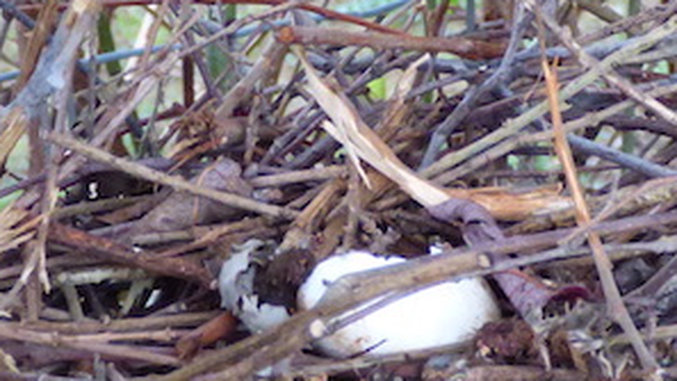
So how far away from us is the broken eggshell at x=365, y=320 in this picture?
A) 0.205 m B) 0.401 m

B

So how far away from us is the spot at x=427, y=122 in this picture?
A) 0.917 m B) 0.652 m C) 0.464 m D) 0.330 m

C

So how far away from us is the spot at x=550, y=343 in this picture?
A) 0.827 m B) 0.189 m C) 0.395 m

C

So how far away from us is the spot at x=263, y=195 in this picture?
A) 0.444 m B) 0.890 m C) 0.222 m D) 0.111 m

A

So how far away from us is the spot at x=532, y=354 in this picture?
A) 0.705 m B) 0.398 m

B

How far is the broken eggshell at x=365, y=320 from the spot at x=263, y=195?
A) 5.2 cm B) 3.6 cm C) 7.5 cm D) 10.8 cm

A

